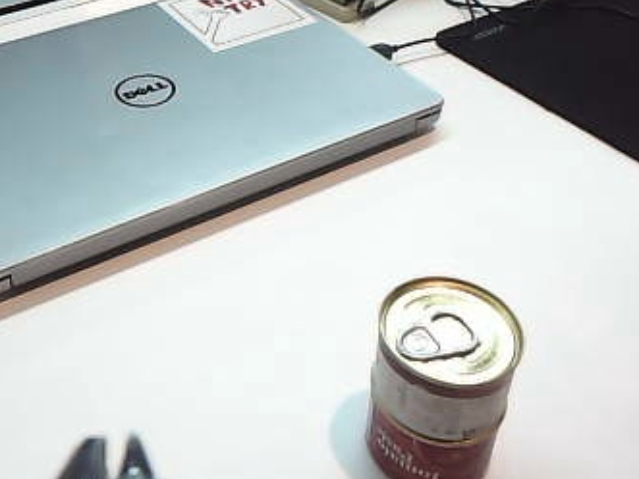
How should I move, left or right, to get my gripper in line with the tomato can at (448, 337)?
Right, that's it.
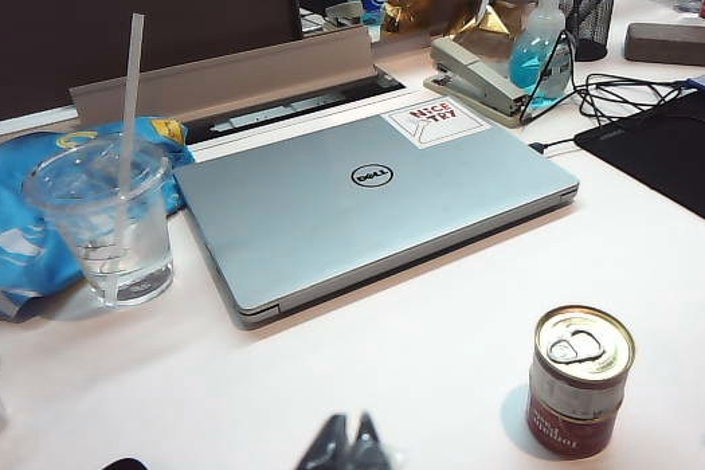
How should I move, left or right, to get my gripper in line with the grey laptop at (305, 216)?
Left, that's it.
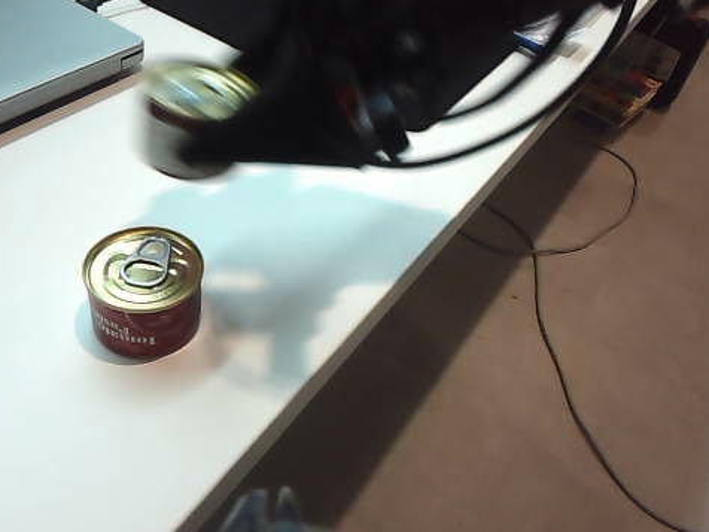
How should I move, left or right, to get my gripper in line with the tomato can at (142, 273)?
Left, that's it.
